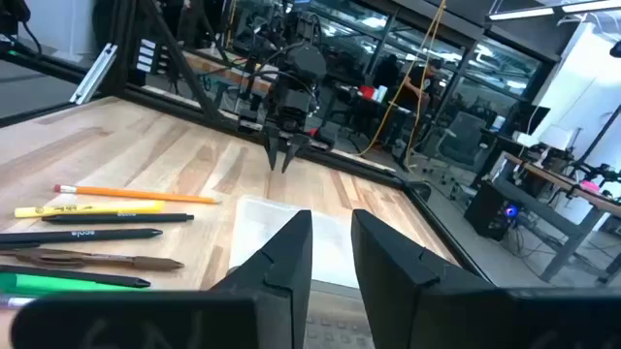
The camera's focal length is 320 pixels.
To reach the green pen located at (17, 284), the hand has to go left.
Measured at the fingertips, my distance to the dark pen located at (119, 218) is 12 in.
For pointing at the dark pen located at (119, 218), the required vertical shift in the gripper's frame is down.
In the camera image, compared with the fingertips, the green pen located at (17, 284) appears lower.
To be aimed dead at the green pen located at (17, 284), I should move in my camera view down.
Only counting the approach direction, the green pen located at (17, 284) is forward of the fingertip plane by 4 in.
